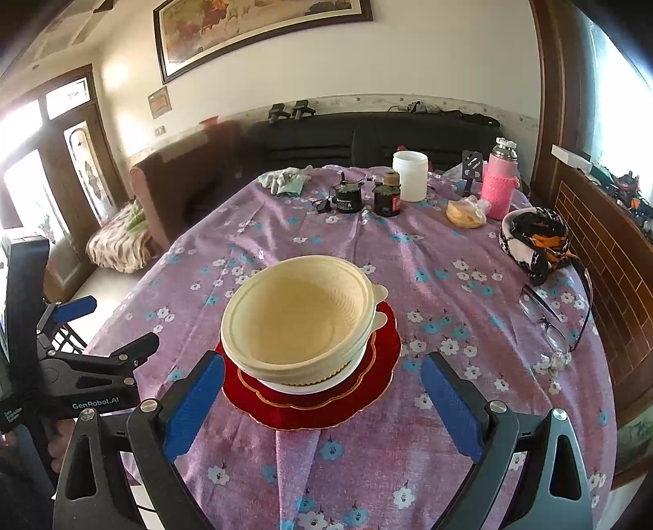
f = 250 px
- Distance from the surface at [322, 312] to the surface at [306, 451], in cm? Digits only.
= 14.8
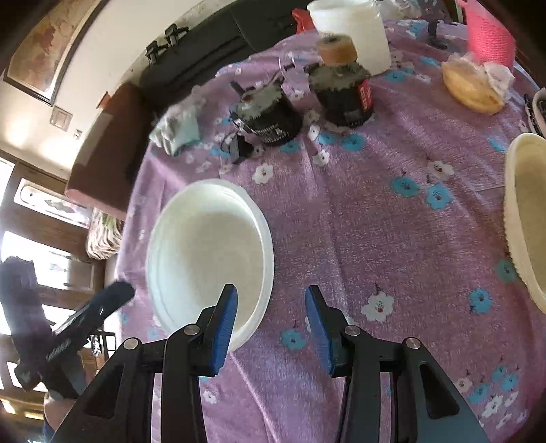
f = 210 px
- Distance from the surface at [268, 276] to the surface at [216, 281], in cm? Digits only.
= 10.3
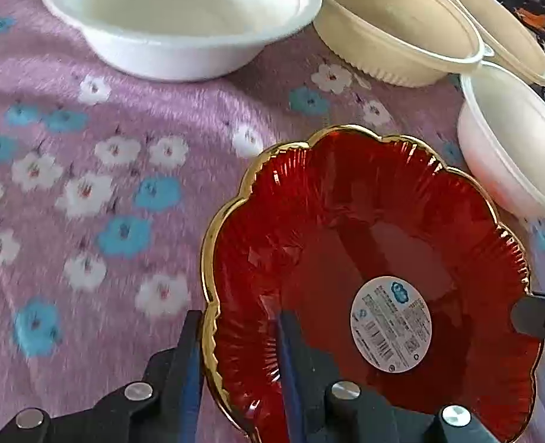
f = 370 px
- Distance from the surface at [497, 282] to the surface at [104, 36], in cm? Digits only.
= 20.7
